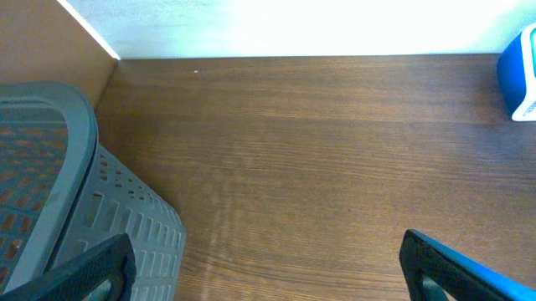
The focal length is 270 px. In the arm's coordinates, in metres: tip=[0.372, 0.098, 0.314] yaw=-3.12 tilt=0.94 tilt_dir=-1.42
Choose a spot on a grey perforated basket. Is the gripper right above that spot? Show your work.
Grey perforated basket: pixel (47, 117)
Where the gripper would land: (307, 279)
Gap right in the image: about -0.220 m
Gap up in the image: about 0.127 m
Image right, in the arm's axes = (cos(yaw), sin(yaw)) = (cos(-3.12), sin(-3.12)) = (-1.000, -0.022)
Image up, in the arm's axes = (-sin(yaw), cos(yaw)) = (0.022, -1.000)
Move = gap right * image right + gap up * image up = -0.220 * (-1.000, -0.022) + 0.127 * (0.022, -1.000) = (0.223, -0.122) m
New position = tip + move = (0.372, 0.098) + (0.223, -0.122) = (0.595, -0.024) m
Length of the move = sqrt(0.223^2 + (-0.122)^2) = 0.254 m
Lined up (within 0.02 m)? 0.254 >= 0.02, so no
